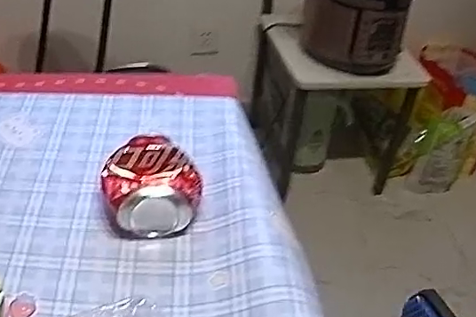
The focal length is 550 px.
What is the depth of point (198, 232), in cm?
52.4
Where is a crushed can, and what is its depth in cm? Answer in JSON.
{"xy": [150, 185], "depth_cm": 52.4}
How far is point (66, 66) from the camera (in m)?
1.640
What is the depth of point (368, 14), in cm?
120.6
